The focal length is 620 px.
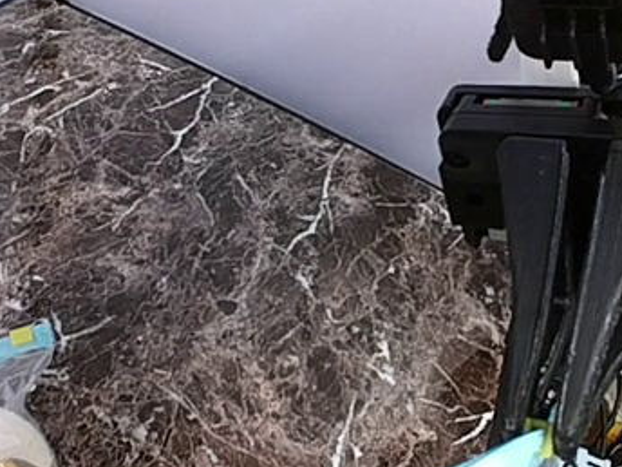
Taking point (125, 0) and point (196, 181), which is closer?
point (196, 181)

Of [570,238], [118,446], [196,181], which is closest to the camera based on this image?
[570,238]

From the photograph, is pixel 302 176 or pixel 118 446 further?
pixel 302 176

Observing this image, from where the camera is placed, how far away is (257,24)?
0.744 metres

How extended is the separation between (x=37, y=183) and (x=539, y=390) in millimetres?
490

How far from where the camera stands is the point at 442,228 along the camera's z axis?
0.655 metres

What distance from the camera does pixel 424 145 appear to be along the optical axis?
75.0 cm

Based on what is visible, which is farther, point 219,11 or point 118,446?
point 219,11

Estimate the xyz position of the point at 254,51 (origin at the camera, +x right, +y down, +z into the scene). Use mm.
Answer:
(-75, -230, 768)

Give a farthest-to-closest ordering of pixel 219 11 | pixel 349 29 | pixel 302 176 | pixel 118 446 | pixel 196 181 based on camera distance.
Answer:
pixel 219 11
pixel 349 29
pixel 302 176
pixel 196 181
pixel 118 446

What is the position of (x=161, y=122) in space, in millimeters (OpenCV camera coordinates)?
(-157, -115, 631)

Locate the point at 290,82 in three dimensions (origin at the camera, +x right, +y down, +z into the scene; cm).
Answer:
(-2.8, -19.1, 77.3)

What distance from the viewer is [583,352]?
0.130 m

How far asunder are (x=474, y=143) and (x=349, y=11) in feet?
1.858

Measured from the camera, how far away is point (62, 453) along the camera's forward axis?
14.46 inches

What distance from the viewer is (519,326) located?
14.1 cm

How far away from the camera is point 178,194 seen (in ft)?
1.857

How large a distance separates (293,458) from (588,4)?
0.372 m

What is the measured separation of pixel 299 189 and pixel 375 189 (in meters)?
0.091

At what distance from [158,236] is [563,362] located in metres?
0.429

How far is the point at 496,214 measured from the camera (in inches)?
7.64

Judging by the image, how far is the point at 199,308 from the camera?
1.592ft

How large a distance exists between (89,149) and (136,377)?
247mm
